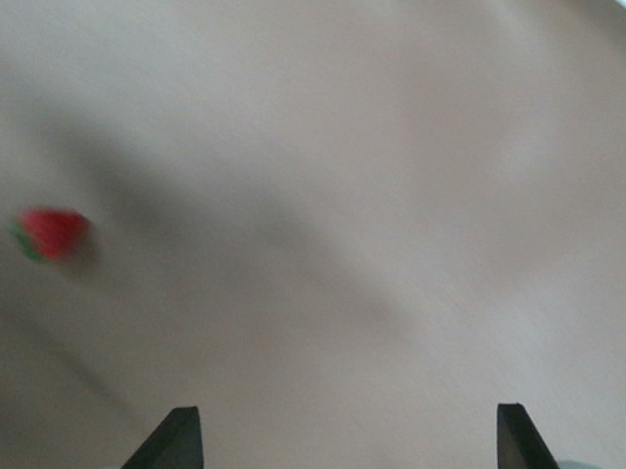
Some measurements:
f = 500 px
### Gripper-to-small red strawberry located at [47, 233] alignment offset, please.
19.3 centimeters left and 4.1 centimeters up, roughly.

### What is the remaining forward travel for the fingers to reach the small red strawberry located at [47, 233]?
About 14.8 centimeters.

